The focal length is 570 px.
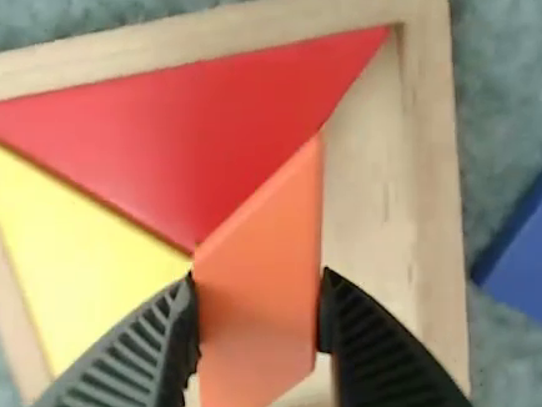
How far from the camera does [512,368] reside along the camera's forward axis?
0.515ft

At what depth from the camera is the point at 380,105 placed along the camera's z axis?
0.130 metres

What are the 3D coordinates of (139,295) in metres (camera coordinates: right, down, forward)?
(-0.032, 0.022, 0.137)

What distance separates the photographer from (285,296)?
0.119 m

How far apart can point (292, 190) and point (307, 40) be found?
1.30 inches

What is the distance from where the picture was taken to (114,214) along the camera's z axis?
0.131m

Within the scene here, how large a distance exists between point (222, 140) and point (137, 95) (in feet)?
0.067

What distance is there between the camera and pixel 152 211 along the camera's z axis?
0.131 m

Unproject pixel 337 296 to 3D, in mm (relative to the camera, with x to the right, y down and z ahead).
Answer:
(14, 19, 116)

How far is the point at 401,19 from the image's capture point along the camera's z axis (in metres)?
0.121

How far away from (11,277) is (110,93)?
4.9 centimetres

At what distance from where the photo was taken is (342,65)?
0.398 ft

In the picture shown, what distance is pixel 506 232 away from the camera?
5.87 inches

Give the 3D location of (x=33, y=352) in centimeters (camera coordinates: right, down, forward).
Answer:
(-5.9, 3.7, 14.0)

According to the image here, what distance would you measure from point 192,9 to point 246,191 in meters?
0.042

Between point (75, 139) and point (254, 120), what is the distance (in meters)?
0.040

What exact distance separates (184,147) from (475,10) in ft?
0.241

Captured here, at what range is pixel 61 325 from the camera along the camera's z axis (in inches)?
5.49
